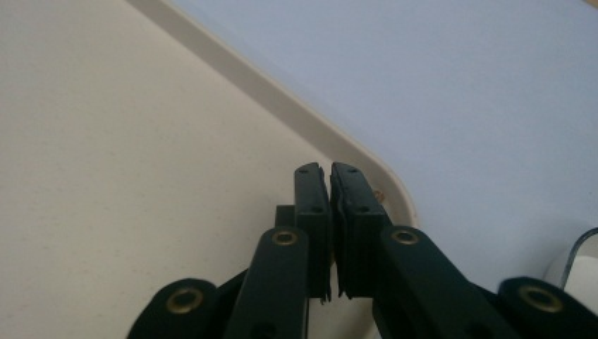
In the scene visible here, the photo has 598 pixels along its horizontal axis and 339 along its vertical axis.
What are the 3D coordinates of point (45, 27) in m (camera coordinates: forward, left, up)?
(0.156, 0.129, 0.072)

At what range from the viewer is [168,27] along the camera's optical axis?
16.0cm

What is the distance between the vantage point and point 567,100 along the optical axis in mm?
181

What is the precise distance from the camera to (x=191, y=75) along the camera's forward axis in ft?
0.50

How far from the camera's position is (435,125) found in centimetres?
16.0

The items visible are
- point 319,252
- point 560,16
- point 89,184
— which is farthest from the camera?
point 560,16

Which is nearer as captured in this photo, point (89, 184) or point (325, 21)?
point (89, 184)

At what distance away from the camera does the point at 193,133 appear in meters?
0.14

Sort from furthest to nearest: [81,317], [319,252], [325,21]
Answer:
1. [325,21]
2. [81,317]
3. [319,252]

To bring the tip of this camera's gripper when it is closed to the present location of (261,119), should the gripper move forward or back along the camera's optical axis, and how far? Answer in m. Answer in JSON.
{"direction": "forward", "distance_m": 0.032}

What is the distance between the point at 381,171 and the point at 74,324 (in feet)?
0.40

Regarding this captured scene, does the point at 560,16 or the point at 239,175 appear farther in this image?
the point at 560,16

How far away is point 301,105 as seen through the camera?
13.7 cm

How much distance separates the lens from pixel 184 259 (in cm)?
11.3

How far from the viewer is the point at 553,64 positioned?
0.20 meters

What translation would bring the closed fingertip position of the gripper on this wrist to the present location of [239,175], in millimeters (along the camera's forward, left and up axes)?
(18, 34, 4)

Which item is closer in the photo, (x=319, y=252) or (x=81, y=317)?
(x=319, y=252)

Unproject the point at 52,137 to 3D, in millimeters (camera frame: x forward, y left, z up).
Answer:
(129, 104, 13)

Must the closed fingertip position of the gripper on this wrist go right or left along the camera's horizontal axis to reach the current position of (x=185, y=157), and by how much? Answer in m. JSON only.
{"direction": "left", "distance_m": 0.057}

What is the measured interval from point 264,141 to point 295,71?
5.0cm

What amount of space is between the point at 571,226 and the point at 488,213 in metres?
0.04

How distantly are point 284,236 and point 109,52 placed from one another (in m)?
0.14

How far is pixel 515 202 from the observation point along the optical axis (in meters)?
0.14

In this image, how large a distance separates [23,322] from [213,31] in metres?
0.15

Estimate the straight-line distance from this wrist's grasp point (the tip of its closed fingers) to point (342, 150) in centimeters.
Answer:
2.8

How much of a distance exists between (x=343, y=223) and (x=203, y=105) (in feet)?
0.32

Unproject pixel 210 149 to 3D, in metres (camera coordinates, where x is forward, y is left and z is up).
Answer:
(0.135, 0.038, 0.009)
